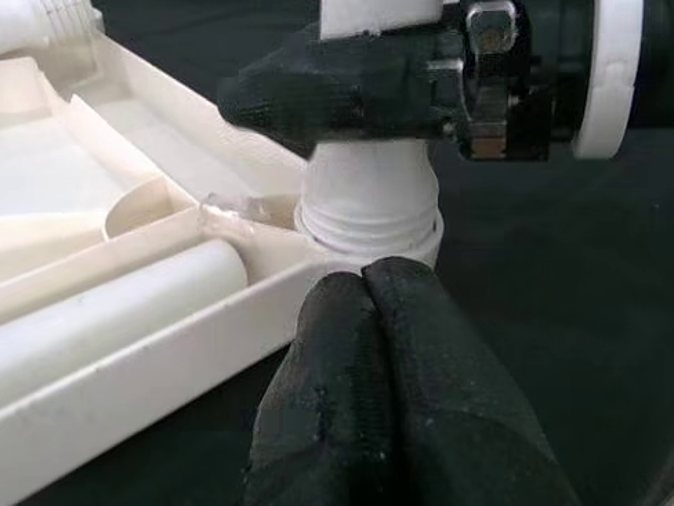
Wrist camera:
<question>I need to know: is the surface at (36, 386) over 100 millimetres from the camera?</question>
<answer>Yes</answer>
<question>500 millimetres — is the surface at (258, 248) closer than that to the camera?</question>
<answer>Yes</answer>
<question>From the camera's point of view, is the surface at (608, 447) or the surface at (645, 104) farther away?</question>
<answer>The surface at (608, 447)</answer>
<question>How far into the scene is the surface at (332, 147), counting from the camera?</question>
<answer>~193 millimetres</answer>
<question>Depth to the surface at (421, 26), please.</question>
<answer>~160 millimetres</answer>
